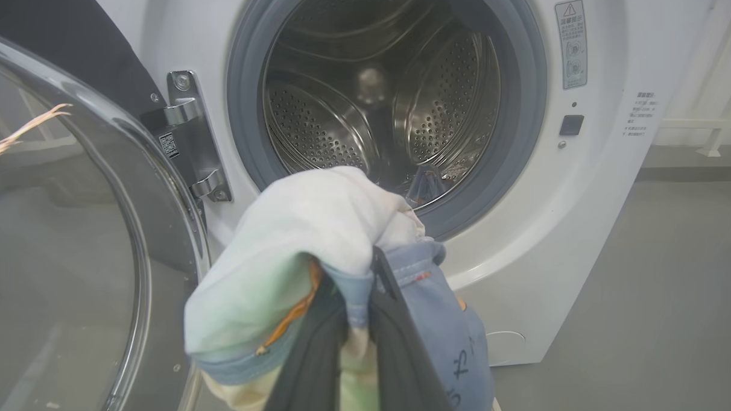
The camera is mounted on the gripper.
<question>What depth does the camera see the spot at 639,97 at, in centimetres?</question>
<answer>28.9</answer>
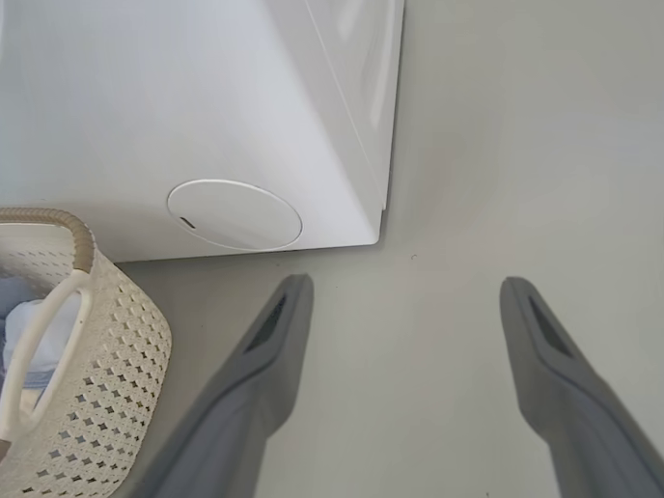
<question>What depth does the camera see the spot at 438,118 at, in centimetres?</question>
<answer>48.8</answer>
